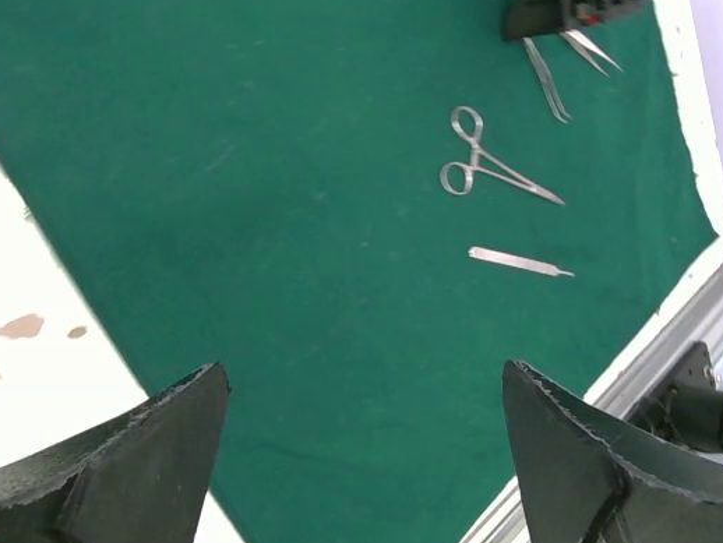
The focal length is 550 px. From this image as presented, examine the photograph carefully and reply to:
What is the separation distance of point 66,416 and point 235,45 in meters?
0.211

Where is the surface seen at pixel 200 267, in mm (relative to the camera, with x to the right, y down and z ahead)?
(-86, -2, 298)

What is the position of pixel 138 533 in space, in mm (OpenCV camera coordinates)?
(-38, 45, 95)

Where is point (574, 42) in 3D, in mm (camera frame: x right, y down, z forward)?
(191, -205, 475)

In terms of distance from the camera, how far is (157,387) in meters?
0.285

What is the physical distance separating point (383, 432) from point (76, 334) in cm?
19.5

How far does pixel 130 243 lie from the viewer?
0.912 feet

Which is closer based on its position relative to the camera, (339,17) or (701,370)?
(339,17)

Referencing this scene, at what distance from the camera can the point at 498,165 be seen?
16.65 inches

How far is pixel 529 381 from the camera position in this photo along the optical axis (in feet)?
0.397

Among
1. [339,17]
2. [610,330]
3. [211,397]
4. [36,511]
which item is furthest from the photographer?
[610,330]

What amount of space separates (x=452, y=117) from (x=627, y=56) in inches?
10.07

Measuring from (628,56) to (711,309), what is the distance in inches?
12.86

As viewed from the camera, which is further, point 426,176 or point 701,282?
point 701,282

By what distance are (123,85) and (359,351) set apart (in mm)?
200

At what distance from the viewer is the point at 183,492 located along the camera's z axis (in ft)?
0.380

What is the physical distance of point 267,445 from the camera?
1.043 ft

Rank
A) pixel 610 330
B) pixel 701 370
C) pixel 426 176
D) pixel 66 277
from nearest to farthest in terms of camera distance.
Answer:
pixel 66 277 < pixel 426 176 < pixel 610 330 < pixel 701 370

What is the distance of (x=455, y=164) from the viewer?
0.398 meters

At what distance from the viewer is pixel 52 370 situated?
261 millimetres

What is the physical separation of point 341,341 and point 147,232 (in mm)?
131

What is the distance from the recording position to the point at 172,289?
0.289 metres
